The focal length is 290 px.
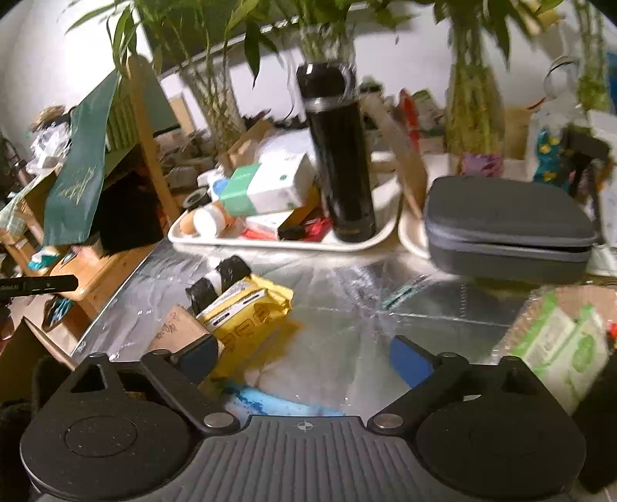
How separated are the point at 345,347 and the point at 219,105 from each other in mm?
508

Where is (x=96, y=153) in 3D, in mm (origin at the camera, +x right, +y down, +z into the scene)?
(-582, -322, 603)

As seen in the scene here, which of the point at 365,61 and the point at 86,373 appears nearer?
the point at 86,373

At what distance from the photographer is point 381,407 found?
0.233 metres

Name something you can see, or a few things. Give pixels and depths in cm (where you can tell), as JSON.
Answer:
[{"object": "grey zip case", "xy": [509, 228], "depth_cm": 22.8}, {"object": "yellow packet", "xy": [251, 309], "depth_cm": 29.5}, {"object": "green-and-white wipes pack", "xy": [559, 344]}]

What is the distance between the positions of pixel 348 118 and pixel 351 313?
21.7cm

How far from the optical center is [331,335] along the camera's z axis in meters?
0.305

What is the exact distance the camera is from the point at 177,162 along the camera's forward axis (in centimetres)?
108.1

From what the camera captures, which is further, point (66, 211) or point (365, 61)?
point (365, 61)

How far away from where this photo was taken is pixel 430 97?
0.619 meters

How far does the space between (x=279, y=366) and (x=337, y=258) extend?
0.548ft

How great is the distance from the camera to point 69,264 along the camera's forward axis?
27.89 inches

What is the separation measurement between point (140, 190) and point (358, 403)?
0.791 meters

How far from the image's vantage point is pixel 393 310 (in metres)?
0.306

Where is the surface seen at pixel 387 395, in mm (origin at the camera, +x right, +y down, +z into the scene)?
(75, 115, 239)

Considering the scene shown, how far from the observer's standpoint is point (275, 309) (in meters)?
0.309

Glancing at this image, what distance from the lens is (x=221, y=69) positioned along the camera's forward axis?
451mm

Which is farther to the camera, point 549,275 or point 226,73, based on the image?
point 226,73
